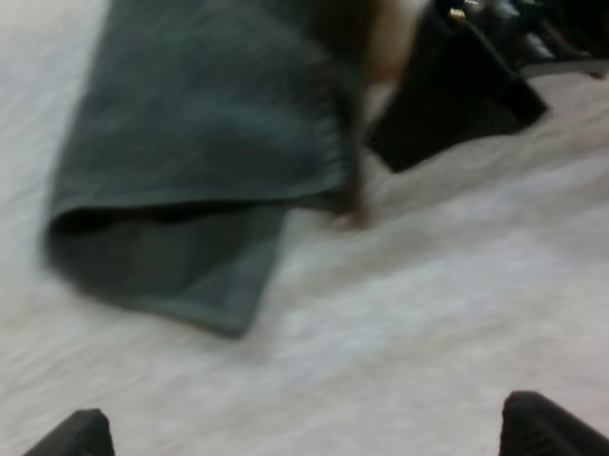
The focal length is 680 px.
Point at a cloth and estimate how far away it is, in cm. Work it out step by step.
Position in the image: (217, 122)
Opposite edges: (81, 107), (349, 182)
Apparent size = sqrt((349 - 81)^2 + (182 - 107)^2) = 278 px
Real size: about 14.5 cm
Distance = focal length * real size / apparent size = 680 * 14.5 / 278 = 35.5 cm
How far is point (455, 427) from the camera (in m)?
0.294
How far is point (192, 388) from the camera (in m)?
0.299
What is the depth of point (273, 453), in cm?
28.8
